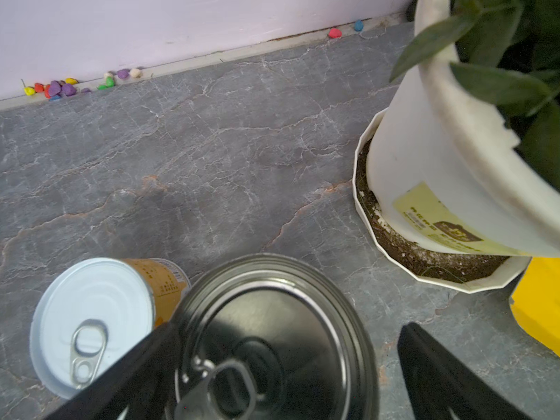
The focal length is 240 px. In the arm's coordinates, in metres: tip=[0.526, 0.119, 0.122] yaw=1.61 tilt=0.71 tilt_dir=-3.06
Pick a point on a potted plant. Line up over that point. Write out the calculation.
Potted plant: pixel (421, 163)
Spot straight below the gripper: (291, 302)
Offset right in the picture ≈ 0.069 m
Offset up in the picture ≈ 0.075 m
Picture right, in the arm's axes = (cos(yaw), sin(yaw)) = (cos(1.61), sin(1.61)) = (-0.039, 0.999)
Picture up, in the arm's axes = (-sin(yaw), cos(yaw)) = (-0.999, -0.039)
Move = offset right * picture right + offset up * picture up = 0.069 * (-0.039, 0.999) + 0.075 * (-0.999, -0.039) = (-0.078, 0.066) m
New position = tip + move = (0.526, 0.119) + (-0.078, 0.066) = (0.448, 0.185) m
Distance to move = sqrt((-0.078)^2 + 0.066^2) = 0.102 m
Lined up already (within 0.02 m)? 0.102 >= 0.02, so no
